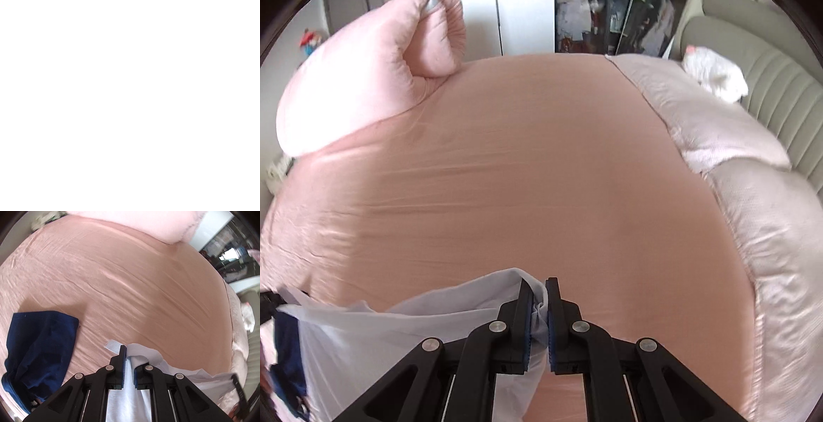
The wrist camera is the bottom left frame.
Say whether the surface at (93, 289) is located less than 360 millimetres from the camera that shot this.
Yes
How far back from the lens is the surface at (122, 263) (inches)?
11.1 inches
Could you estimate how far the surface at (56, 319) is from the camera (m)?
0.177 metres
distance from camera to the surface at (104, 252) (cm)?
27.7 centimetres
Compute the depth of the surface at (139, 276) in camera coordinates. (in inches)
11.2 inches
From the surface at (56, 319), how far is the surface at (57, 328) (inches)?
0.8 inches
